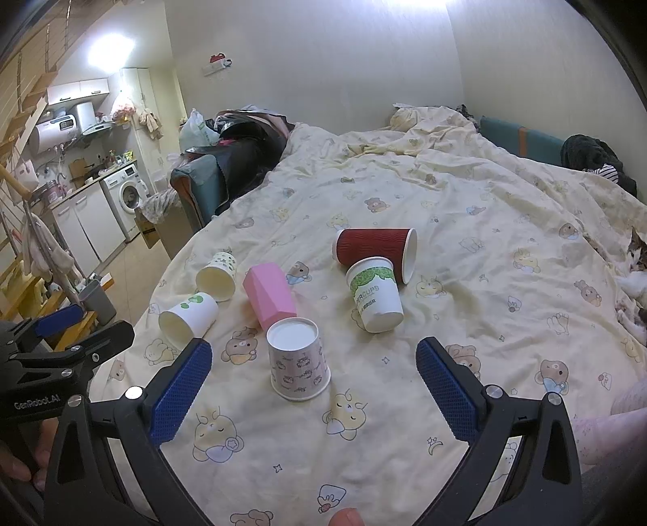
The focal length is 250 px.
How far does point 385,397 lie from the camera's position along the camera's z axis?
0.234 meters

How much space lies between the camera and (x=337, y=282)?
405mm

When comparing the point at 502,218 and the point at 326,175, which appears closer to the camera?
the point at 502,218

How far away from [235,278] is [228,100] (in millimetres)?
1609

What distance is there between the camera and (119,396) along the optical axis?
0.212m

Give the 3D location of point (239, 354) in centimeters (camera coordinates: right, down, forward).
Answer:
(-10.0, 11.6, 31.4)

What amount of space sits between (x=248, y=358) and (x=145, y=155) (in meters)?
3.203

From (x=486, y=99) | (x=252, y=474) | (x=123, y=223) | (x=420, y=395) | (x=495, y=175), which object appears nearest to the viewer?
(x=252, y=474)

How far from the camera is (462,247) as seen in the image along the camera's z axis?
1.308ft

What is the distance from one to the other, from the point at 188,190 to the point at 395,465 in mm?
724

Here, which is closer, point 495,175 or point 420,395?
point 420,395

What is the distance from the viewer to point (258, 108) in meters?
1.411

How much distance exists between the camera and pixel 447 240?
42.1 centimetres

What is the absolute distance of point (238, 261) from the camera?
488 millimetres

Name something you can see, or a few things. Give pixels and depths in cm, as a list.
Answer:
- pink cup (270, 295): 33.2 cm
- patterned paper cup (299, 359): 22.7 cm
- dark red cup (376, 251): 35.9 cm

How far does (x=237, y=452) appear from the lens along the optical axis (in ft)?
0.643

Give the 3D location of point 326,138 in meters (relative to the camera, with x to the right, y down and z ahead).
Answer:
(0.071, -0.687, 1.186)

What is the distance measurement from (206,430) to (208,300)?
20.2 centimetres
